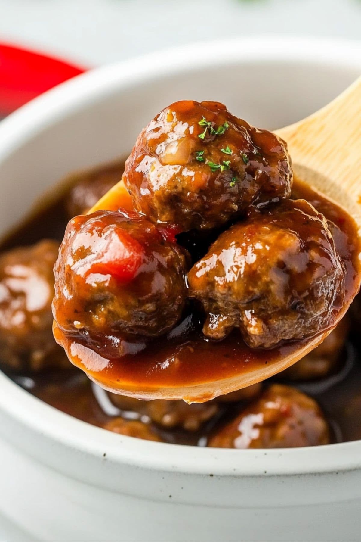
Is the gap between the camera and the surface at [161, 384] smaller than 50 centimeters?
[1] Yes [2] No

1

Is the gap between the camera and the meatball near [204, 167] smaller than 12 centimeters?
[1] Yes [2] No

2

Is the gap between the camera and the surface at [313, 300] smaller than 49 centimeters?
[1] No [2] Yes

2

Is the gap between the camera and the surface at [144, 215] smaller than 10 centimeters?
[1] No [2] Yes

1

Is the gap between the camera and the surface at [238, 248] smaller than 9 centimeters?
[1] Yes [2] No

2

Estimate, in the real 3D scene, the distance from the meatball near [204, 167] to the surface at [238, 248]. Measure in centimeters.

1.9 centimeters

